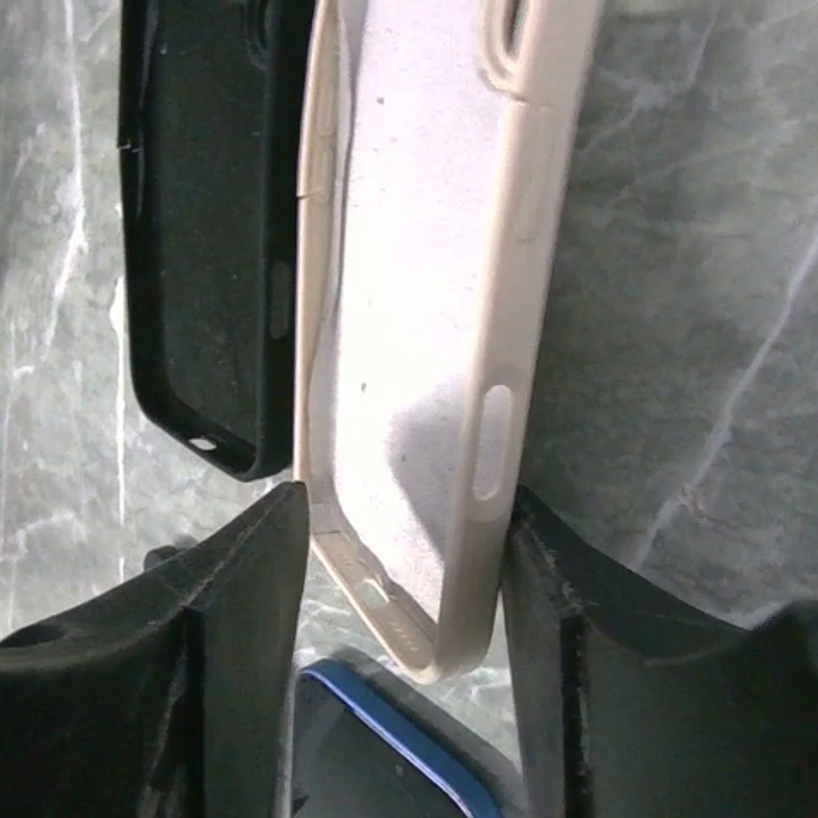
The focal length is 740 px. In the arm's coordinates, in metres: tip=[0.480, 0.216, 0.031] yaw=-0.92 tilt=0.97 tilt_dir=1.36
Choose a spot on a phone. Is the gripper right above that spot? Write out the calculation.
Phone: at (374, 767)
Going straight down, the gripper lands at: (409, 497)
Error right in the image: about -0.025 m
Error up in the image: about -0.082 m
Image right, in the arm's axes = (cos(yaw), sin(yaw)) = (cos(-0.92), sin(-0.92)) = (0.606, -0.796)
Image up, in the arm's axes = (-sin(yaw), cos(yaw)) = (0.796, 0.606)
Move = error right * image right + error up * image up = -0.025 * (0.606, -0.796) + (-0.082) * (0.796, 0.606) = (-0.080, -0.030) m
Goal = tip + move = (0.480, 0.216) + (-0.080, -0.030) = (0.400, 0.186) m
Length of the move = sqrt((-0.080)^2 + (-0.030)^2) = 0.085 m
Lined up (within 0.02 m)? 0.085 >= 0.02, so no
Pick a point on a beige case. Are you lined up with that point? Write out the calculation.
Beige case: at (438, 128)
Going straight down, the gripper lands at: (409, 497)
Error right in the image: about 0.008 m
Error up in the image: about 0.070 m
Image right, in the arm's axes = (cos(yaw), sin(yaw)) = (cos(-0.92), sin(-0.92)) = (0.606, -0.796)
Image up, in the arm's axes = (-sin(yaw), cos(yaw)) = (0.796, 0.606)
Move = error right * image right + error up * image up = 0.008 * (0.606, -0.796) + 0.070 * (0.796, 0.606) = (0.061, 0.036) m
Goal = tip + move = (0.480, 0.216) + (0.061, 0.036) = (0.541, 0.252) m
Length of the move = sqrt(0.061^2 + 0.036^2) = 0.071 m
Lined up (within 0.02 m)? 0.071 >= 0.02, so no
